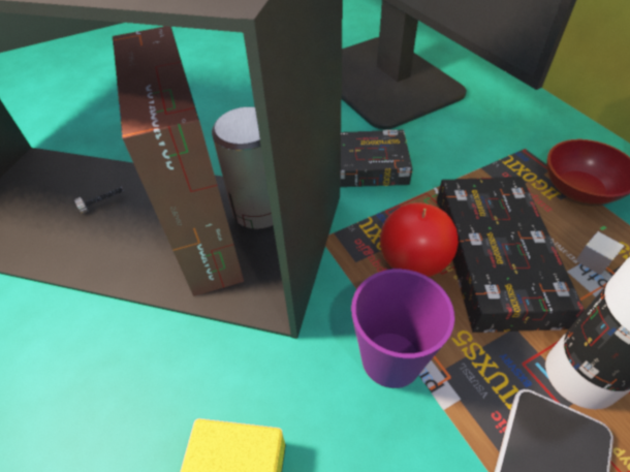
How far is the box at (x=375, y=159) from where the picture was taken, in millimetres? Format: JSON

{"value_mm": 545}

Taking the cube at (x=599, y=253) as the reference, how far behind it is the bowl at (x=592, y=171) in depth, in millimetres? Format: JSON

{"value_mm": 103}

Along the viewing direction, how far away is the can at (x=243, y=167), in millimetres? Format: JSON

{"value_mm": 433}

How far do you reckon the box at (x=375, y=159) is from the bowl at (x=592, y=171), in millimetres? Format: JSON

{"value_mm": 267}

